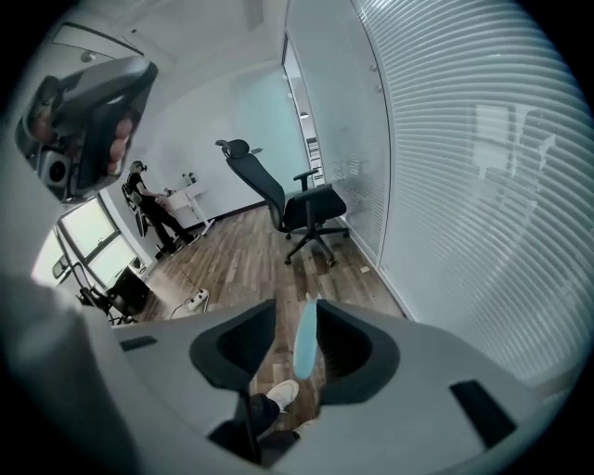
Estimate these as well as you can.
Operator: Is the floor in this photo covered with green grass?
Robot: No, the floor has a wood-plank look.
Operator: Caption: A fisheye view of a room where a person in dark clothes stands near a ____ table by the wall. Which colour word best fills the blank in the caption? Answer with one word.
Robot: White
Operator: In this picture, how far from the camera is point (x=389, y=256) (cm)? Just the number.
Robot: 79.4
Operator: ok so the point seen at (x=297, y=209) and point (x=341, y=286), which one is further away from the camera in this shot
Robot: point seen at (x=297, y=209)
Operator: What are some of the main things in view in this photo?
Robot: In view are a black office chair, a standing person, a table, a glass partition with horizontal stripes, a window and a dark pair of gripper jaws.
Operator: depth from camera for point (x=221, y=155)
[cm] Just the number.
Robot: 209.7
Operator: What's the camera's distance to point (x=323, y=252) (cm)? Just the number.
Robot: 128.6
